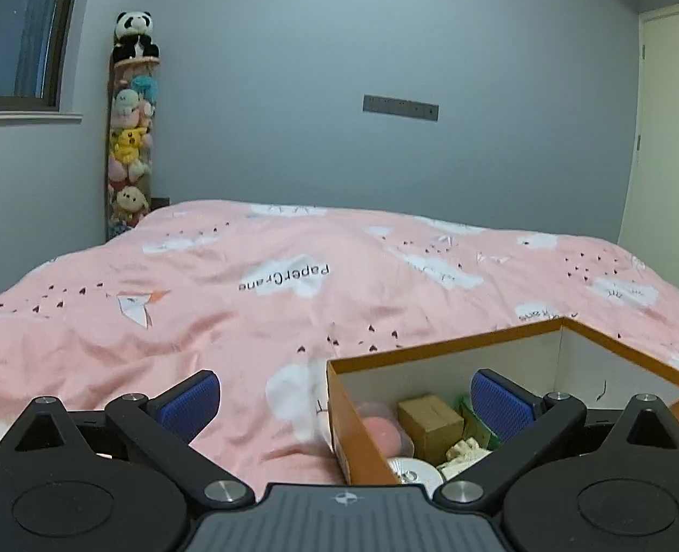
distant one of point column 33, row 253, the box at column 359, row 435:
Point column 33, row 253.
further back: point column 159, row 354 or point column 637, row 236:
Point column 637, row 236.
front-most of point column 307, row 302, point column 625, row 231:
Point column 307, row 302.
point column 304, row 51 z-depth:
6.5 feet.
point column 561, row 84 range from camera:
6.7 feet.
